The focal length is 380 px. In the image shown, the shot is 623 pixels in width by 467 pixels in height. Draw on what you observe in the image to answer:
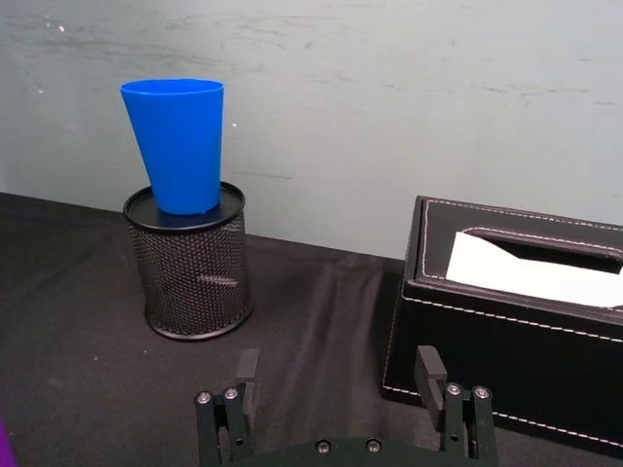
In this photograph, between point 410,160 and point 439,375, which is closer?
point 439,375

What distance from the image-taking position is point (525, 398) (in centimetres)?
22.3

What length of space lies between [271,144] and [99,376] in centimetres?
51.5

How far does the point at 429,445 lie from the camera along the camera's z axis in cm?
22.3

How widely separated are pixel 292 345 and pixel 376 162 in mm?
451

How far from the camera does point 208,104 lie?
229 mm

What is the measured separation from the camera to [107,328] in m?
0.29

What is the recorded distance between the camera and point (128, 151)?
2.530ft

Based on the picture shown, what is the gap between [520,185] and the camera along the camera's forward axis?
0.63 metres

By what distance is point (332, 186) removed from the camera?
27.89 inches

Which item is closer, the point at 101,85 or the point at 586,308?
the point at 586,308

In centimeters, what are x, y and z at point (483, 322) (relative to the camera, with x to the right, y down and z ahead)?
(9.3, 4.8, 20.5)

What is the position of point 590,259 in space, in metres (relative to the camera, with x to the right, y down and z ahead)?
(0.184, 0.017, 0.250)

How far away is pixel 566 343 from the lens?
0.20 m

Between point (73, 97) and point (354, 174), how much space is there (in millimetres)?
566

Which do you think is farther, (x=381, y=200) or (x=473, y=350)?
(x=381, y=200)

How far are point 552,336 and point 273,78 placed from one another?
1.879 ft
